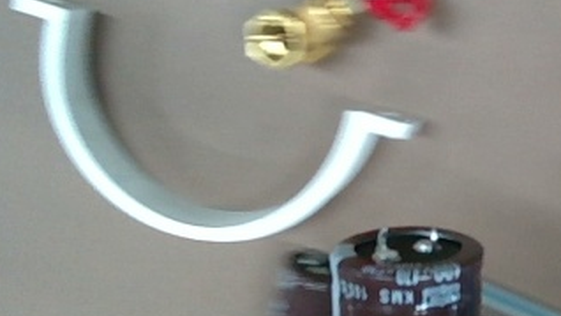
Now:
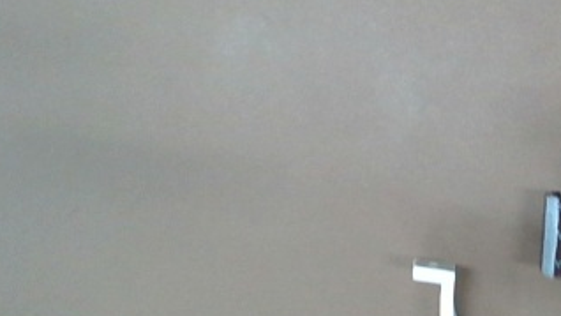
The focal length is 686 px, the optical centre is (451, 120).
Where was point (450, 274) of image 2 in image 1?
[68, 13]
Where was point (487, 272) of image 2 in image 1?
[129, 22]
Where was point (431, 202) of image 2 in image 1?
out of view
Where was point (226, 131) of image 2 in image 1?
out of view
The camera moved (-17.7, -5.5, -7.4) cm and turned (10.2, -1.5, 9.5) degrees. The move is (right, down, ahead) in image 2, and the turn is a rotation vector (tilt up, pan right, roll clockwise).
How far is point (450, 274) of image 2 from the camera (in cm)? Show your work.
Same point in image 1: (68, 13)
Lens distortion: small
Corrected for the turn = (68, 13) rotated by (-10.2, 1.5, -9.5) degrees = (90, 198)
Shift in x = 90 - 450 = -360 px
Pixels from centre = 90 - 451 = -361 px
Depth = (focal length * move right - pixels from centre * move ahead) / shift = (686 * (-17.7) - (-361) * (-7.4)) / (-360) = (-12142.2 - 2671.4) / (-360) = -14813.6 / (-360) = 41.1 cm
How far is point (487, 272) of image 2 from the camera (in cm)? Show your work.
Same point in image 1: (129, 22)
Lens distortion: small
Corrected for the turn = (129, 22) rotated by (-10.2, 1.5, -9.5) degrees = (150, 197)
Shift in x = 150 - 487 = -337 px
Pixels from centre = 150 - 451 = -301 px
Depth = (focal length * move right - pixels from centre * move ahead) / shift = (686 * (-17.7) - (-301) * (-7.4)) / (-337) = (-12142.2 - 2227.4) / (-337) = -14369.6 / (-337) = 42.6 cm
